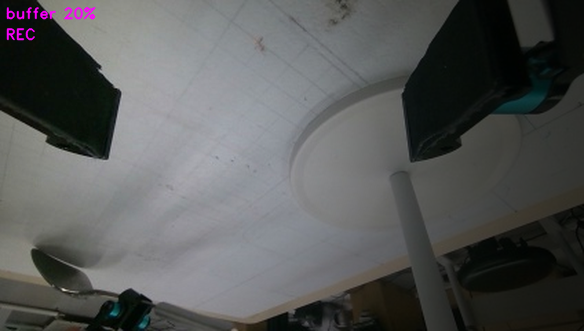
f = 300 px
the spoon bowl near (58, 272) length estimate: 0.089 metres.
